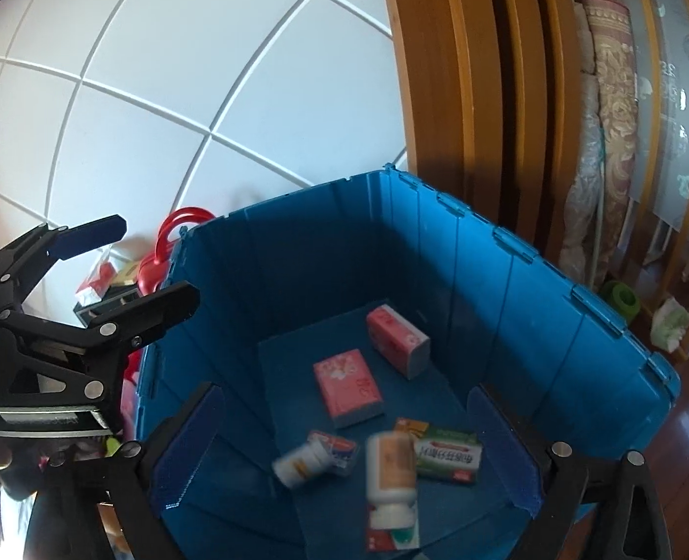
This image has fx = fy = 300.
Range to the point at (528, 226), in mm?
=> approx. 699 millimeters
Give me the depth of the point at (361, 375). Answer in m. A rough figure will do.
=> approx. 0.48 meters
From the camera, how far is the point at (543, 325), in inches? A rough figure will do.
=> approx. 10 inches
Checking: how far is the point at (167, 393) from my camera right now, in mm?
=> approx. 226 millimeters
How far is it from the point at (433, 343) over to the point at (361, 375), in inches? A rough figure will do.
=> approx. 6 inches
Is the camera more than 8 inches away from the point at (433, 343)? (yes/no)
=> yes
